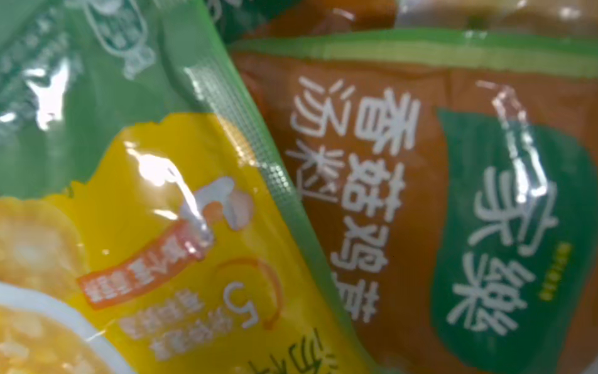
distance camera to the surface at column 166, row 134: 3.1in
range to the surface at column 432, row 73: 3.2in
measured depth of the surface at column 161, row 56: 3.0in
